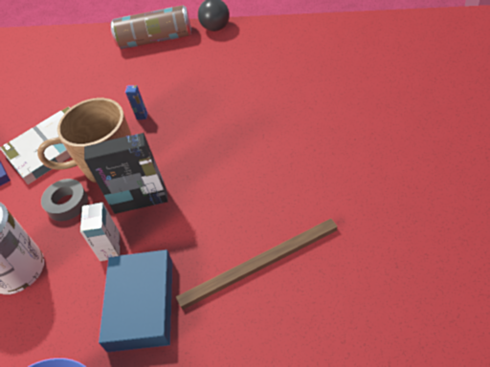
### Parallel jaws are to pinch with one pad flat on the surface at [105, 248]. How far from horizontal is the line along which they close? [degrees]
approx. 0°

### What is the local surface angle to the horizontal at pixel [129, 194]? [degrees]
approx. 90°

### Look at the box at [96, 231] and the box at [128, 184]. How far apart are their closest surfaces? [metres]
approx. 0.033 metres

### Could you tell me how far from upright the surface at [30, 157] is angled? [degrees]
approx. 90°

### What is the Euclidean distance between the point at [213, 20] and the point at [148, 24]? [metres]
approx. 0.112 metres

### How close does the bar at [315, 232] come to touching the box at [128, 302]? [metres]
approx. 0.008 metres

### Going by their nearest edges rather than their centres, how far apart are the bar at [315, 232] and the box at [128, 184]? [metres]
approx. 0.145 metres

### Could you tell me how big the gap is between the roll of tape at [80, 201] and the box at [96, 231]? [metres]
approx. 0.056 metres

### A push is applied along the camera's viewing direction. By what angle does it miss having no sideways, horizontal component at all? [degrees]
approx. 39°

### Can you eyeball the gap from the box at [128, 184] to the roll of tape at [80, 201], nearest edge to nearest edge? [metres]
approx. 0.039 metres

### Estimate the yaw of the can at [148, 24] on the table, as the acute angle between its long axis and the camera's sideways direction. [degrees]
approx. 7°

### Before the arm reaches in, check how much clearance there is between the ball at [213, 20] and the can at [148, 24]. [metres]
approx. 0.017 metres

